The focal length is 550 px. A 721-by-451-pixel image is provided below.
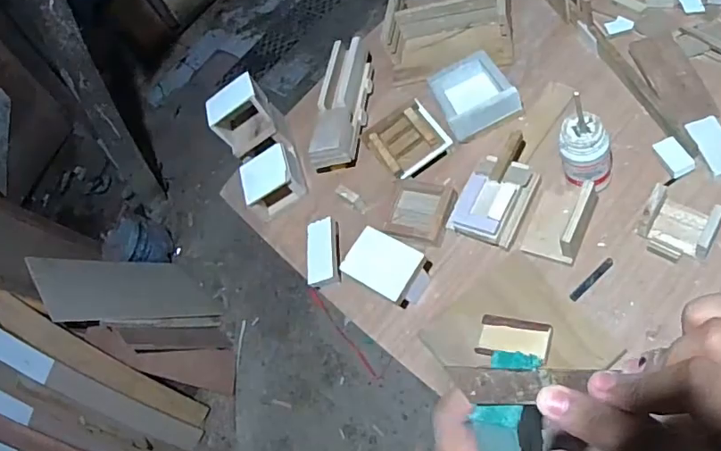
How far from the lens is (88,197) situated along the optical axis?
10.227 feet

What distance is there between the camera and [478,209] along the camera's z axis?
863mm

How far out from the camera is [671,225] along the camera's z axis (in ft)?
2.454

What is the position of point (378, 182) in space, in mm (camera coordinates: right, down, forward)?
(33, -79, 1014)

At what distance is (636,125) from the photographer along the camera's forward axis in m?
0.848

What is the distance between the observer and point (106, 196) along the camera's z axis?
310.9cm

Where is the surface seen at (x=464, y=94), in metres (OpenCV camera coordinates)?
(0.185, -0.246, 0.998)

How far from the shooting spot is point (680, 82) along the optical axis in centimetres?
84.4

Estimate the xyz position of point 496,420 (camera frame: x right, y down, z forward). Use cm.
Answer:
(5.1, 7.8, 20.4)

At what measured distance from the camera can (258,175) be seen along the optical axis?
1.076 m

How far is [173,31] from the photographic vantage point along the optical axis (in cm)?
341.0

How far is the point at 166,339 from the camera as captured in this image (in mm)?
1817
